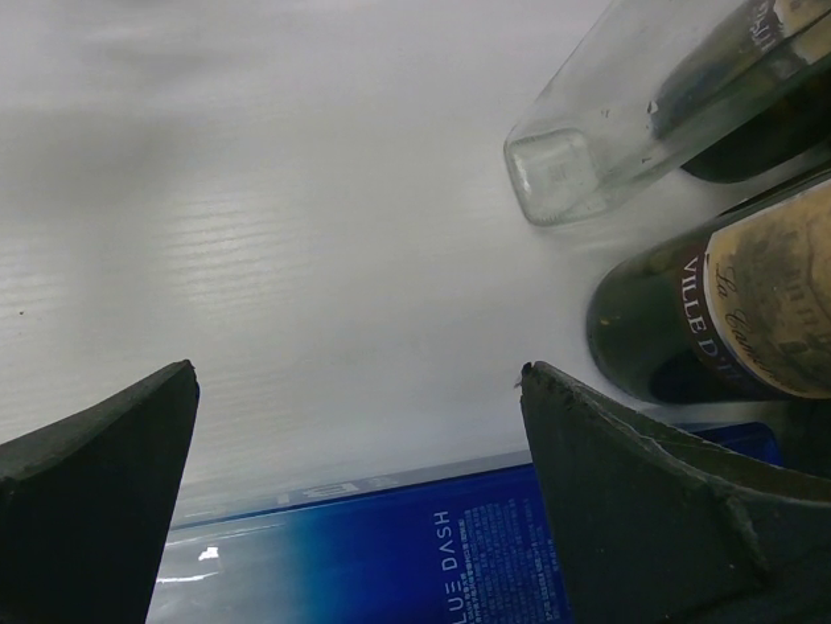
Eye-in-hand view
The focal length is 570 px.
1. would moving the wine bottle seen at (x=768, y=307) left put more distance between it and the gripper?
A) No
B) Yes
A
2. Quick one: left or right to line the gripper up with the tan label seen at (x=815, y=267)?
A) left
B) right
B
